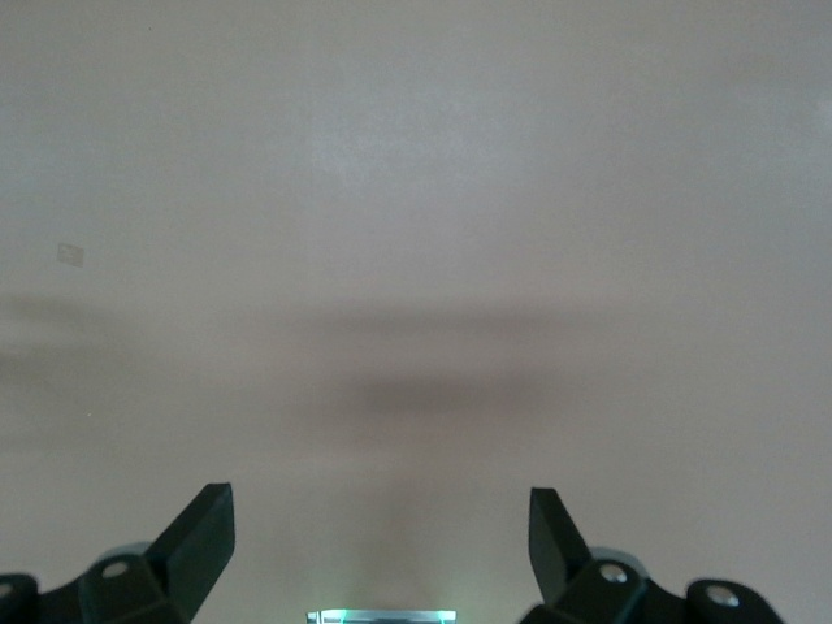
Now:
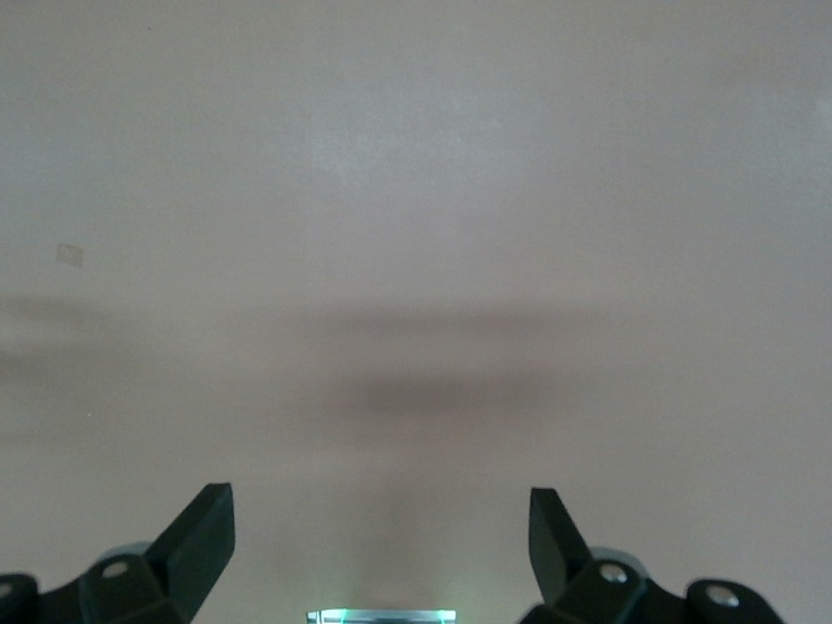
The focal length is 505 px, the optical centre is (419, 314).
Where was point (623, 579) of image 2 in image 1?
on the gripper
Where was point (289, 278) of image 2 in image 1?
[289, 279]
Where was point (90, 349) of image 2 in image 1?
[90, 349]
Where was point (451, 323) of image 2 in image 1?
[452, 323]
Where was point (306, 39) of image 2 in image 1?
[306, 40]
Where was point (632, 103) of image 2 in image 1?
[632, 103]
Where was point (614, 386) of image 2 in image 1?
[614, 387]
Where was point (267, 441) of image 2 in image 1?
[267, 441]
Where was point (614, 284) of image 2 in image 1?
[614, 284]
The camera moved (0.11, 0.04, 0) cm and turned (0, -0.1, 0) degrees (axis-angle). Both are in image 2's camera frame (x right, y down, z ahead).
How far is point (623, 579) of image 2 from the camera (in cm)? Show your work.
Same point in image 1: it moves with the camera, so can't triangulate
Depth ≈ 10.2 cm
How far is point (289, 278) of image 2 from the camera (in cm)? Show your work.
Same point in image 1: (289, 279)
Lens distortion: small
Corrected for the turn = (289, 279) rotated by (0, 0.1, 0) degrees = (290, 279)
Parallax in x = 290 - 289 = 1 px, too small to triangulate
Depth ≈ 57.5 cm
